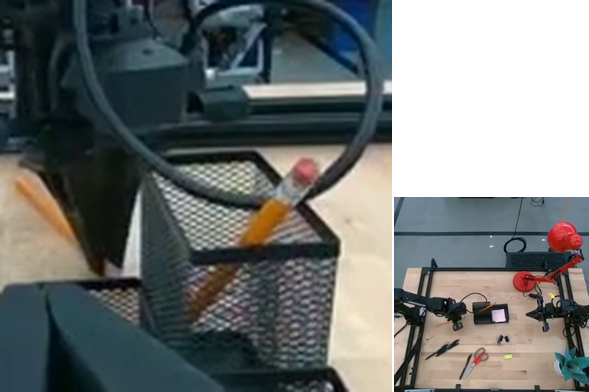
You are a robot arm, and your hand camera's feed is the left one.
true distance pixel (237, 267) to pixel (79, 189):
181 millimeters
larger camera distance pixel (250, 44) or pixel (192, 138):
pixel (250, 44)
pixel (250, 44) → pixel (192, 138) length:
1627 millimeters
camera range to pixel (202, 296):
331 millimeters
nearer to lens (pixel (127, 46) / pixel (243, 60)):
pixel (127, 46)
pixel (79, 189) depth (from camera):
484 millimeters
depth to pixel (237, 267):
324 millimeters
